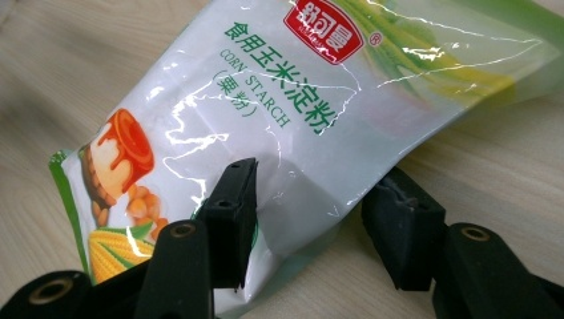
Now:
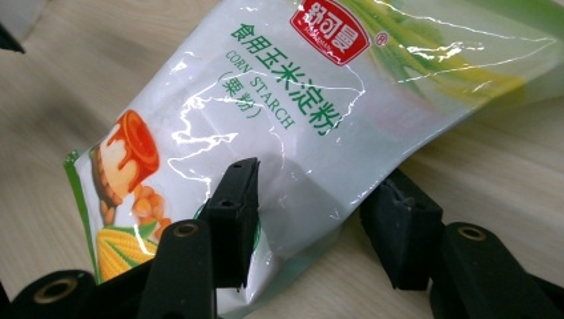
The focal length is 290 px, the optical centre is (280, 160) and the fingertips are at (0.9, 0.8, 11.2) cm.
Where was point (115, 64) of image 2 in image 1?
[86, 66]
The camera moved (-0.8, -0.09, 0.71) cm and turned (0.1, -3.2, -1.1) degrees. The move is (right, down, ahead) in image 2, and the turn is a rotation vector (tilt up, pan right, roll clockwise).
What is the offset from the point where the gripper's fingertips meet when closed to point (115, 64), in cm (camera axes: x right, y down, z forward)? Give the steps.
Same point in image 1: (86, 66)
Lens distortion: small
With the camera's turn undone = (86, 66) rotated by (-0.1, 3.2, 1.1) degrees = (110, 66)
Parallax in x = 110 − 115 = -5 px, too small to triangulate
Depth by eye ≈ 21.9 cm
Right of the camera ≈ -12.7 cm
Down from the camera ≈ -7.3 cm
Offset = (right, down, depth) − fingertips = (-12.7, -7.3, 21.9) − (0.9, 0.8, 11.2) = (-13.6, -8.1, 10.7) cm
If I closed now, would that point be between the fingertips? no
